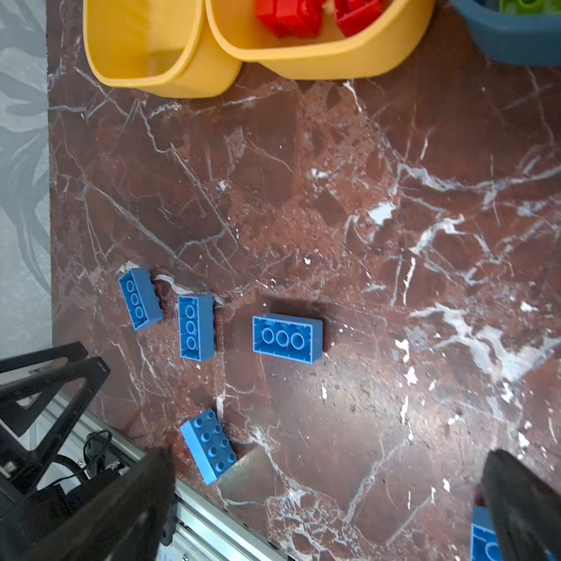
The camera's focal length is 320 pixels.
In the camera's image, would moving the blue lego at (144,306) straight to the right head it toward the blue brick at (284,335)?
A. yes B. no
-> A. yes
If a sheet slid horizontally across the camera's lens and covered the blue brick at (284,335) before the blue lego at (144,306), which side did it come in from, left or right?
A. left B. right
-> B. right
